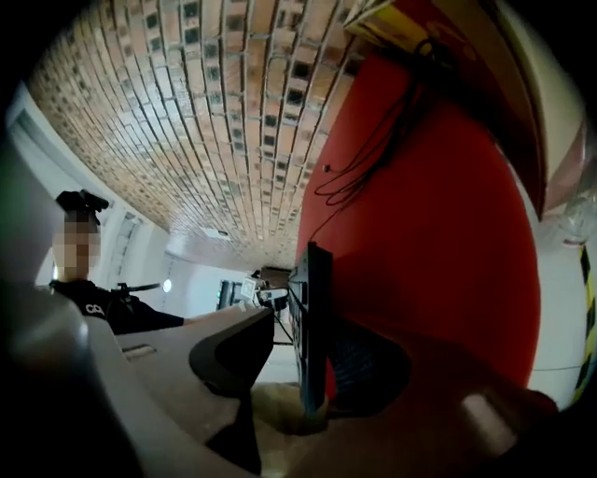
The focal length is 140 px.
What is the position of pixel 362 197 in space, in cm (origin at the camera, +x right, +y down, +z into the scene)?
(8.1, -5.7, 16.8)

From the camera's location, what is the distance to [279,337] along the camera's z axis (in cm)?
240.7

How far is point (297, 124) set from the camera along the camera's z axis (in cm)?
37.7

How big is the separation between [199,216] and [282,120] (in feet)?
3.674

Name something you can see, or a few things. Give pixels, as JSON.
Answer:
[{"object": "thin dark cable", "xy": [365, 168]}]

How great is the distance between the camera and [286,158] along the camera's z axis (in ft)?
1.689

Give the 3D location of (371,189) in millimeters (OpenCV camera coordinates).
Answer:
(84, -60, 149)

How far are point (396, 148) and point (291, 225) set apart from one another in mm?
1027

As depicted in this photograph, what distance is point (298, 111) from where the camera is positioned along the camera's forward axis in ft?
1.100

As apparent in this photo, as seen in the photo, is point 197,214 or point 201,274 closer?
point 197,214

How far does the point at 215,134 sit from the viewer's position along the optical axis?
40.8 cm

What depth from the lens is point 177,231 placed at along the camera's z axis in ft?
5.256

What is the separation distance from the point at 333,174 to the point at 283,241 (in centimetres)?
124.7

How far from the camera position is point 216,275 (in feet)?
15.589

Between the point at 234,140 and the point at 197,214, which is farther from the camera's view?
the point at 197,214

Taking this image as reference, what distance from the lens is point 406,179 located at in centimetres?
9.7

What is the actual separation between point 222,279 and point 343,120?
5651 mm

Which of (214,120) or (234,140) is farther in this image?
(234,140)
